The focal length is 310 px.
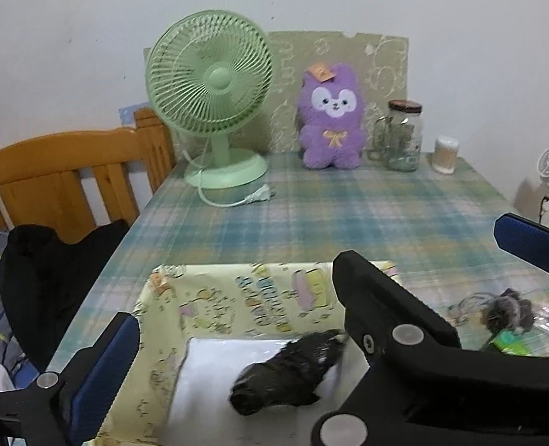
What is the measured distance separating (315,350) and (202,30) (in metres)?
0.45

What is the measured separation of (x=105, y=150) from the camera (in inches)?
26.76

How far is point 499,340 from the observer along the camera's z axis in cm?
23.6

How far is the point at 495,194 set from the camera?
528 mm

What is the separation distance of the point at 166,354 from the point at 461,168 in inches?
28.05

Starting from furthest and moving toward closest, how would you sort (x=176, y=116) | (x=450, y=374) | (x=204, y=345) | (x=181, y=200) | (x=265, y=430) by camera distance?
(x=181, y=200)
(x=176, y=116)
(x=204, y=345)
(x=265, y=430)
(x=450, y=374)

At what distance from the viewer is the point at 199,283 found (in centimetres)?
24.4

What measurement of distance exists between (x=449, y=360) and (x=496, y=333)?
0.31 metres

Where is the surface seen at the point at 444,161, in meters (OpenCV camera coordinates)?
(0.372, -0.133, 0.599)

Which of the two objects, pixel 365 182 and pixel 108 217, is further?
pixel 108 217

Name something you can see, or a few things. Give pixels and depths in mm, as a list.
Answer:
- green fan (216, 100): 457 mm
- flat white cloth (225, 363): 262 mm
- purple plush (330, 120): 586 mm
- swab holder (446, 154): 588 mm
- black garment (53, 276): 636 mm
- yellow cartoon-print fabric box (225, 297): 250 mm

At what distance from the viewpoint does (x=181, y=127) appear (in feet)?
1.56

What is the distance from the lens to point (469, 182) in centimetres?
57.3

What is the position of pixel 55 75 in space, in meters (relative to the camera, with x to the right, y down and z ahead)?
(-0.551, -0.387, 0.588)

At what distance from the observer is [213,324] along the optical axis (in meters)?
0.27

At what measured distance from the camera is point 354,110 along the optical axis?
23.26 inches

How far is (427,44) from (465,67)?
11.9 centimetres

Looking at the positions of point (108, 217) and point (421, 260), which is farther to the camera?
point (108, 217)
